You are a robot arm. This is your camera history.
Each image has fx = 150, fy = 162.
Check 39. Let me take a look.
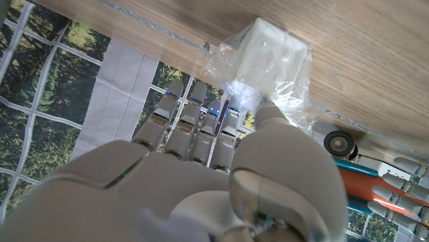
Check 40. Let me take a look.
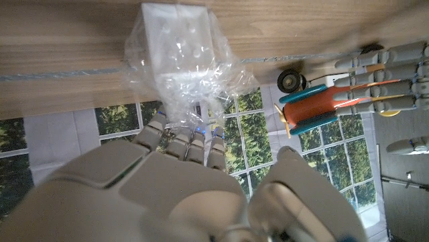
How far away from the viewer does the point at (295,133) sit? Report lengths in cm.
Looks like 35.9cm.

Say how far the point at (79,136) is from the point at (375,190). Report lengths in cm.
Estimated: 124.7cm.

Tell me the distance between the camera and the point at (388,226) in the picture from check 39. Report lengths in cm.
61.7cm.

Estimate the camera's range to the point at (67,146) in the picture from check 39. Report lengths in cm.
Roughly 47.8cm from the viewpoint.

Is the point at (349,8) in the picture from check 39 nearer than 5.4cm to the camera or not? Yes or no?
no

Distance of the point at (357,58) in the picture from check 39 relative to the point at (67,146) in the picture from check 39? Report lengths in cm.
Approximately 70.2cm.

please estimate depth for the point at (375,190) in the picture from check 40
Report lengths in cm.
Maybe 74.1cm.

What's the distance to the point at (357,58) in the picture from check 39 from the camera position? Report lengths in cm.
About 12.5cm.

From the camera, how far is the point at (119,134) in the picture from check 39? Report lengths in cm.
I'd estimate 48.9cm.

